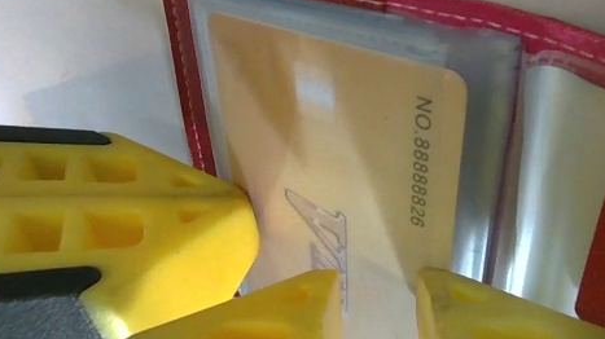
hand-cam up/down offset from the tool axis to the orange-yellow plastic credit card at pixel [332, 131] (m; use signs: + is down) = -0.029
the orange-yellow plastic credit card at pixel [332, 131] camera depth (m) = 0.089
end effector lateral offset to the orange-yellow plastic credit card at pixel [332, 131] (m; positive means left) = +0.009
